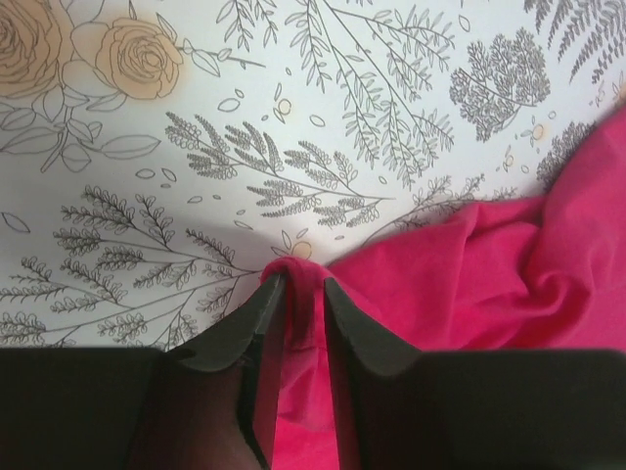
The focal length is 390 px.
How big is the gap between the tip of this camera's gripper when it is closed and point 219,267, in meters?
0.044

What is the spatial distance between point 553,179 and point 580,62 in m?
0.070

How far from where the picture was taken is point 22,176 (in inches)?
5.13

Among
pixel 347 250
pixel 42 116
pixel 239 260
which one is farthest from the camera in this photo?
pixel 347 250

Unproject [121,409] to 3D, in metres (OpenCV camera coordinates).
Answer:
(-0.015, 0.014, 0.030)

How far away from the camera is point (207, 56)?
142mm

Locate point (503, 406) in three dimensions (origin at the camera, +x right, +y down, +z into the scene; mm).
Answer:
(15, 13, 30)

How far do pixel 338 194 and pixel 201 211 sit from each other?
6.5 centimetres

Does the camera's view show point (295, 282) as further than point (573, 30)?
No

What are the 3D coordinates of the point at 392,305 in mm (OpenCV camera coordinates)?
(45, 34, 199)

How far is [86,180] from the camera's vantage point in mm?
139

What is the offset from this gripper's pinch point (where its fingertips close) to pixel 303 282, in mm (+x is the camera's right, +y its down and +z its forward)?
(1, -1, 3)

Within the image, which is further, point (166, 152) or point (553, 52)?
point (553, 52)

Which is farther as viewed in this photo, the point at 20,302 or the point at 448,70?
the point at 448,70

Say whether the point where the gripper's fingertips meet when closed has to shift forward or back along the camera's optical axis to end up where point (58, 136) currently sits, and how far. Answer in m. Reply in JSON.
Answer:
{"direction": "back", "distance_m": 0.018}

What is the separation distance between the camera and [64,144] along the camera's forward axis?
132mm

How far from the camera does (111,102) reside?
13.4 centimetres

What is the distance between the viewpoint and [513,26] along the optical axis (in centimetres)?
19.5

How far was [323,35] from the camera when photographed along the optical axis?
157 mm

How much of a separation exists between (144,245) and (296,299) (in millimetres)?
66

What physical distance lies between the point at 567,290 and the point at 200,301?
0.676 feet

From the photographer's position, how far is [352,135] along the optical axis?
0.178 m

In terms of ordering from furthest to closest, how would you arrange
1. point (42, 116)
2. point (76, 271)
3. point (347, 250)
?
1. point (347, 250)
2. point (76, 271)
3. point (42, 116)

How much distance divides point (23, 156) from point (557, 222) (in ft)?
0.874

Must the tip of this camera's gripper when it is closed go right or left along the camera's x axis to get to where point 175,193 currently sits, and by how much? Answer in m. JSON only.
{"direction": "left", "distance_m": 0.051}

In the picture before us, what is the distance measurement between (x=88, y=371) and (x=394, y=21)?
0.182 m

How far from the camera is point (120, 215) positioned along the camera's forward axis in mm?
148
